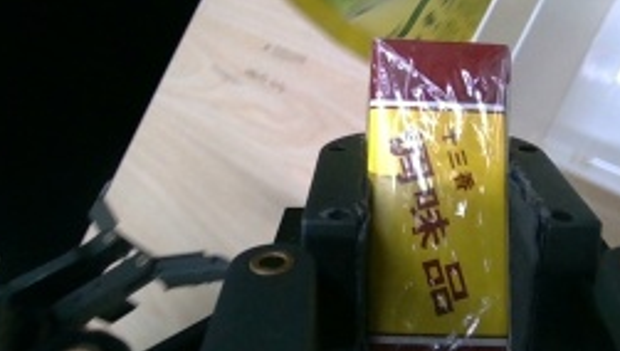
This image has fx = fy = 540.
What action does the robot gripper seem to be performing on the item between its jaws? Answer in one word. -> Grasping
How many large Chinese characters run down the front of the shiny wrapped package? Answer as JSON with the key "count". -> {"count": 3}
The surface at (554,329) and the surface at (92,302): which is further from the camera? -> surface at (92,302)
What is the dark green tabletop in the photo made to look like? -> It's not dark green; it's pale wood.
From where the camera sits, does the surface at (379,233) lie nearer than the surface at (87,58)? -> yes
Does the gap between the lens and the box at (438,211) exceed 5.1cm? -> yes
